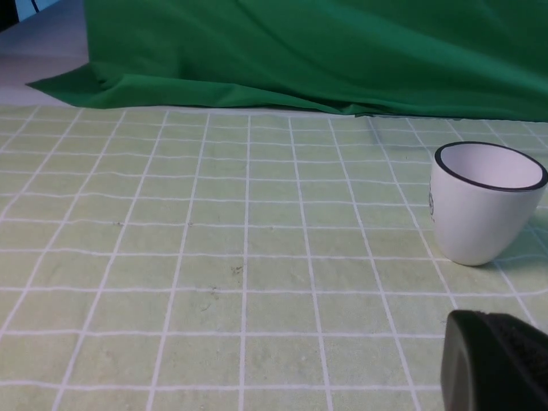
Of the spot at column 261, row 88 and the spot at column 116, row 345, the one with the larger depth is the spot at column 261, row 88.
The camera depth at the spot at column 28, row 253 is 37 cm.
The estimated distance from the spot at column 52, row 193 to the spot at column 484, row 225 is 34 cm.
Seen from the camera, the spot at column 52, row 193 lies at a depth of 44 cm.
The spot at column 191, row 311 lies at a distance from the spot at column 210, row 135 of about 27 cm.
Straight-line distance, the spot at column 261, row 88 to the spot at column 28, row 253: 35 cm.
Of the spot at column 210, row 135 and the spot at column 484, row 225, the one farther from the camera is the spot at column 210, row 135.
